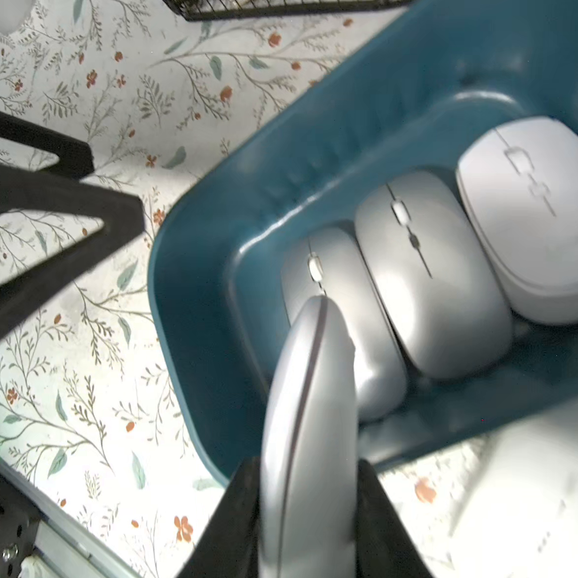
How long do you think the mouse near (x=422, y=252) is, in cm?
close to 10.7 cm
